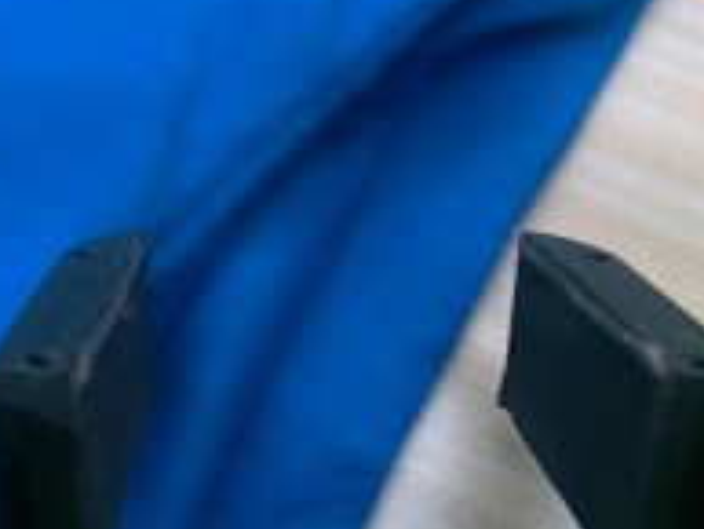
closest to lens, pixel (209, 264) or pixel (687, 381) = pixel (687, 381)
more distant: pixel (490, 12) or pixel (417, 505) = pixel (490, 12)
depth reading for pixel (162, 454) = 0.090 m
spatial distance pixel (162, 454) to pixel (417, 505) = 0.038 m
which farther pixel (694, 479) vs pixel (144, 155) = pixel (144, 155)
